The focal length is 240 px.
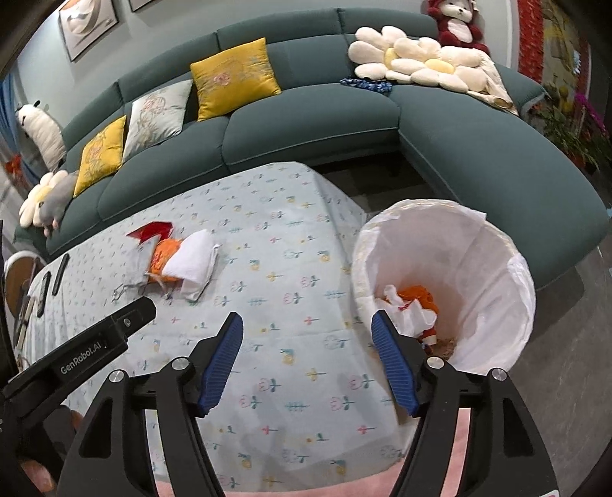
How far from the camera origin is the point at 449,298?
1.282ft

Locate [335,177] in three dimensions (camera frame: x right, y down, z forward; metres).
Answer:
(0.137, -0.393, 1.121)

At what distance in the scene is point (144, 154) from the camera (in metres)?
0.867

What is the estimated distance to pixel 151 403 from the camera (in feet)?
0.199

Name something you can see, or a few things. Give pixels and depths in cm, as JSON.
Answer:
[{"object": "white plastic liner", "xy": [493, 267], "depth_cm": 28.0}]

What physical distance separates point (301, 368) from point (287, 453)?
3.88 inches

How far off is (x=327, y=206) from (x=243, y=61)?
1.048 meters

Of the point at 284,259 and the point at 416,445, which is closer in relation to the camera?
the point at 416,445

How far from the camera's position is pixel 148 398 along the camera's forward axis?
0.060 meters

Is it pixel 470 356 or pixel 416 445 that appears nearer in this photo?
pixel 416 445

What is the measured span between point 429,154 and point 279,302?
65.3 cm

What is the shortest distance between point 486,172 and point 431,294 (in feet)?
1.187

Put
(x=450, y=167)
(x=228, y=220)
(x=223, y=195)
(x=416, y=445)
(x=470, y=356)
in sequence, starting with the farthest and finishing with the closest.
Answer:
(x=450, y=167)
(x=223, y=195)
(x=228, y=220)
(x=470, y=356)
(x=416, y=445)

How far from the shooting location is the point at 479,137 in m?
0.516

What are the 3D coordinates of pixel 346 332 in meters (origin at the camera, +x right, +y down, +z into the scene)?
(0.042, 0.082, 0.246)

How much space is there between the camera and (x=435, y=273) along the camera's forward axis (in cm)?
39.5

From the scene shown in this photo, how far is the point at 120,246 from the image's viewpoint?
42.6 centimetres

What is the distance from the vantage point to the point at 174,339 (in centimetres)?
27.5
